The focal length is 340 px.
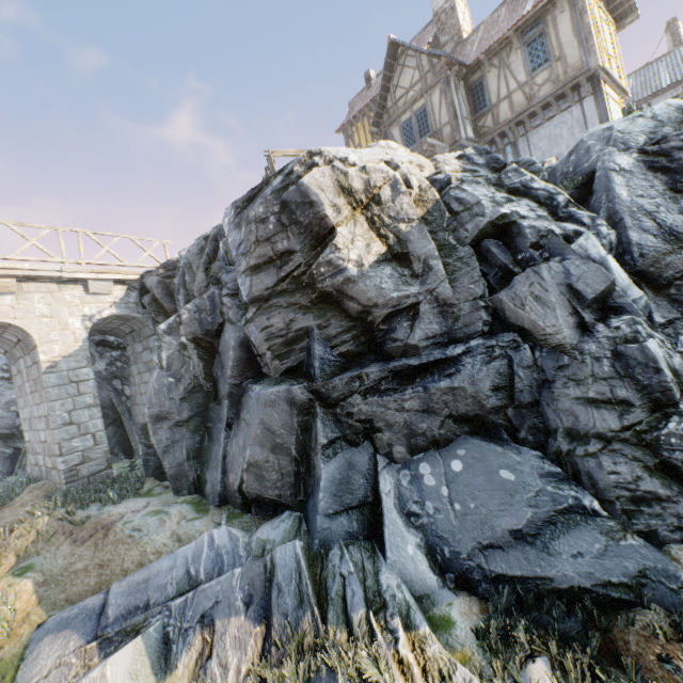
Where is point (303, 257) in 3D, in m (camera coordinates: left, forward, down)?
(0.76, 6.84, -1.68)

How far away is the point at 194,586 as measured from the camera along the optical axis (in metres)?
5.16

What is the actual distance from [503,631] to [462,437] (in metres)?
2.60

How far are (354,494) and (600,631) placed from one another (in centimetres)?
340

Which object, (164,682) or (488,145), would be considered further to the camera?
(488,145)

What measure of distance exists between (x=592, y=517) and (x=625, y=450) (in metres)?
1.05

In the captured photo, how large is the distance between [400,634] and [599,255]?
21.1 feet

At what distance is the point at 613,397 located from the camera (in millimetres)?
4883

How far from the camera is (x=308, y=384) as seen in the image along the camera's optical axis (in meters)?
6.43

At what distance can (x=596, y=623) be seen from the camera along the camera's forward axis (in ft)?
12.6

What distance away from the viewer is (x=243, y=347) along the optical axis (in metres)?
7.58

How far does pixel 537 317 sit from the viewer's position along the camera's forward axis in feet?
17.9

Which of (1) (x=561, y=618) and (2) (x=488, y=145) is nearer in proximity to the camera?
(1) (x=561, y=618)

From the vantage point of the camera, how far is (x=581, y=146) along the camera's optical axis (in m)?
7.81

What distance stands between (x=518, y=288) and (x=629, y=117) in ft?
18.3

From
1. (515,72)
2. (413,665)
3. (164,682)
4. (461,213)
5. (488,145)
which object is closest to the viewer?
(413,665)

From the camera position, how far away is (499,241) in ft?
20.9

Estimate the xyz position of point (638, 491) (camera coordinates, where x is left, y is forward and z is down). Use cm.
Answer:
(-394, 453, 199)

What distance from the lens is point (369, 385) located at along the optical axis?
620cm

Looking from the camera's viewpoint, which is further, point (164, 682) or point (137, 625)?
point (137, 625)

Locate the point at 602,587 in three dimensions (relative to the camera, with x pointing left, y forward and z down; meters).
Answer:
(-3.02, 3.96, 2.85)

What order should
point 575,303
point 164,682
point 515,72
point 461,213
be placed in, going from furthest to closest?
1. point 515,72
2. point 461,213
3. point 575,303
4. point 164,682

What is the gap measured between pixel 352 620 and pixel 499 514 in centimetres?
244
